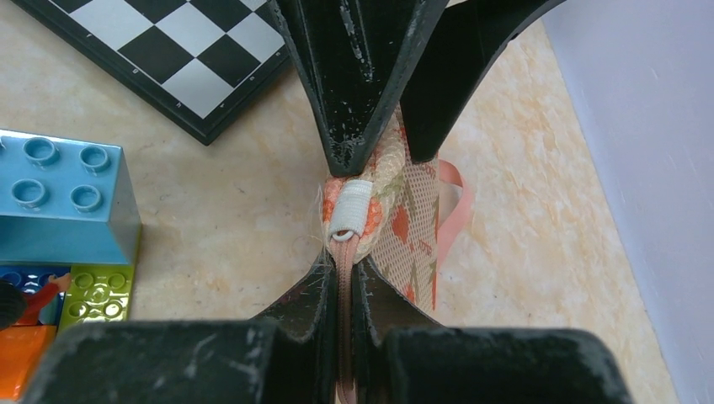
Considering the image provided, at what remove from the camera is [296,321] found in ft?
0.247

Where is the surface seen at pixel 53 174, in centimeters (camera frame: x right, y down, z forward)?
(-10.9, -1.1, 12.9)

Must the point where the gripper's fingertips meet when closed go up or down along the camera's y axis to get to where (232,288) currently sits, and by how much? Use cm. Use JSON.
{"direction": "down", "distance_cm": 3.8}

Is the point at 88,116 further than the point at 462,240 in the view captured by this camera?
No

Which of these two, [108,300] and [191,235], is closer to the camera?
[108,300]

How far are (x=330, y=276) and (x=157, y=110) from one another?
0.213 metres

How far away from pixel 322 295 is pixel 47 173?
4.45 inches

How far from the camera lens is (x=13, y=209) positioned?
12.1 centimetres

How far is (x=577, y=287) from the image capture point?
40.8cm

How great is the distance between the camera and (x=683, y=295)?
0.441 meters

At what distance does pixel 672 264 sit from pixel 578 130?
0.206 meters

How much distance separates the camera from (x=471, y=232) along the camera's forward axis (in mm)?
363

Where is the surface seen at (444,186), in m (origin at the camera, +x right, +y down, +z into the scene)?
(0.087, -0.018, 0.366)

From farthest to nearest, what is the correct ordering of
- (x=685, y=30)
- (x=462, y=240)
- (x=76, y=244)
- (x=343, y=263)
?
(x=685, y=30)
(x=462, y=240)
(x=76, y=244)
(x=343, y=263)

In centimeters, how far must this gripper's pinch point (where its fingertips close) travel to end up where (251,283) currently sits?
13.6

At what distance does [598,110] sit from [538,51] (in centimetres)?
12.0

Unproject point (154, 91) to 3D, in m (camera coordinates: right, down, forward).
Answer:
(-0.139, -0.078, 0.248)

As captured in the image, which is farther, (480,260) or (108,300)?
(480,260)

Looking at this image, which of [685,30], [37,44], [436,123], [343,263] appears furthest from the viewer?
[685,30]

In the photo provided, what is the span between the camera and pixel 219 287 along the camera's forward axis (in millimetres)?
249

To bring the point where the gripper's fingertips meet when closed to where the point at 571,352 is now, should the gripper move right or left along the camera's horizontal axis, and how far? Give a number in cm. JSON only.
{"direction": "right", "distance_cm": 2.3}

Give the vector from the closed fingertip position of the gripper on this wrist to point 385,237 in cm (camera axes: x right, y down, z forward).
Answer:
(1.8, -0.4, 3.7)

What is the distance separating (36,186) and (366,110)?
11.7 centimetres

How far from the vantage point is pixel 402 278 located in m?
0.191

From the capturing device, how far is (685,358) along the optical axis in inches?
17.21

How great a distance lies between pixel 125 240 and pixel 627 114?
0.583 meters

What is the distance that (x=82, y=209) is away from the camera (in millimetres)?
128
